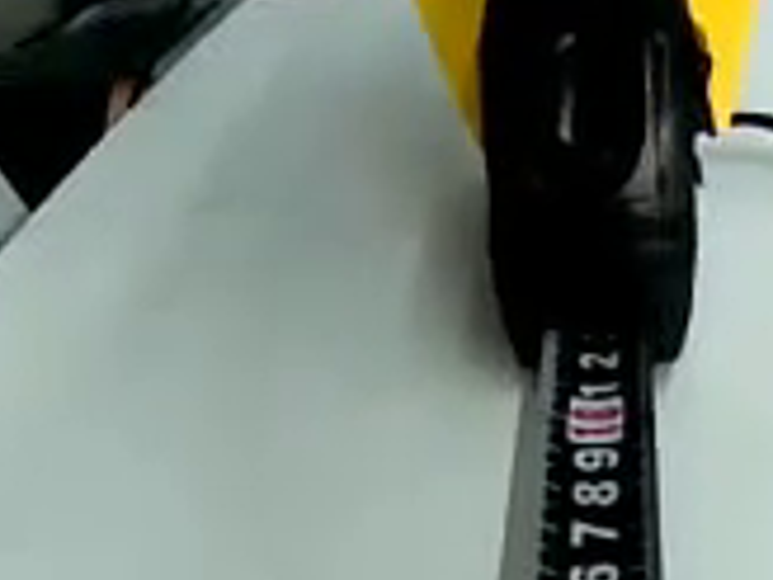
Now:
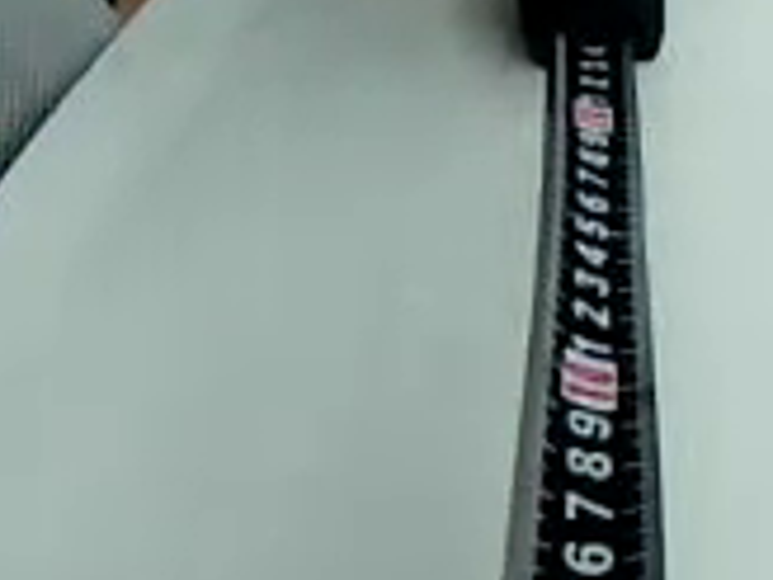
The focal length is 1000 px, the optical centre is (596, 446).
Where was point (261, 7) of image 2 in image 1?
[187, 214]
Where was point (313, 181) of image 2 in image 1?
[202, 544]
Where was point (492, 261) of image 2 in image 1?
out of view
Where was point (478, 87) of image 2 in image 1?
[431, 402]
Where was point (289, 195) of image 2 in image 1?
[170, 564]
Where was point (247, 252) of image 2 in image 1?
out of view
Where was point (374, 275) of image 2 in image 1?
out of view
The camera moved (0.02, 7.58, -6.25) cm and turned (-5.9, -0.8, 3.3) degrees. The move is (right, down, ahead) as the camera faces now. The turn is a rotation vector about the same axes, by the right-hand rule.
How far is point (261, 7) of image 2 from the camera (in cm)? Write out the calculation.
Match in image 1: (187, 214)
Lens distortion: too large to triangulate
Estimated depth ≈ 34.7 cm
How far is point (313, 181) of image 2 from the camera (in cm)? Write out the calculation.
Match in image 1: (202, 544)
Lens distortion: too large to triangulate
Estimated depth ≈ 25.4 cm
